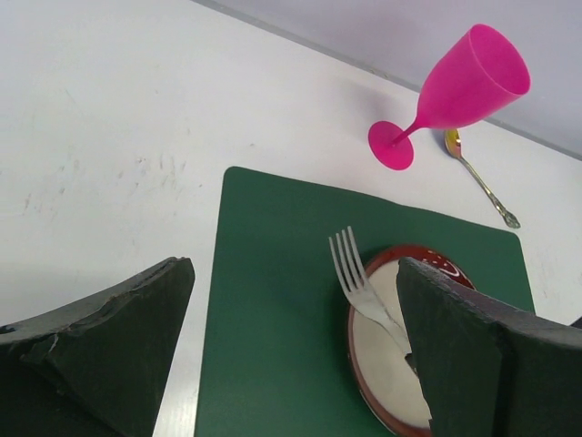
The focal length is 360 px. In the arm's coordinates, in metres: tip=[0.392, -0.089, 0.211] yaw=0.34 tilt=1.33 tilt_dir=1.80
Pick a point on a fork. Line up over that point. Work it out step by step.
Fork: at (362, 289)
Where the gripper would land: (200, 324)
Error right in the image ≈ 0.091 m
Error up in the image ≈ 0.017 m
Image right, in the arm's axes = (cos(yaw), sin(yaw)) = (cos(0.34), sin(0.34)) = (0.943, 0.333)
Image up, in the arm's axes = (-sin(yaw), cos(yaw)) = (-0.333, 0.943)
Move = error right · image right + error up · image up = 0.091 · (0.943, 0.333) + 0.017 · (-0.333, 0.943) = (0.080, 0.046) m
Target = tip + move = (0.392, -0.089) + (0.080, 0.046) = (0.472, -0.043) m
Length of the move = √(0.080² + 0.046²) = 0.092 m
Lined up before the move (within 0.02 m)? 0.092 ≥ 0.02, so no
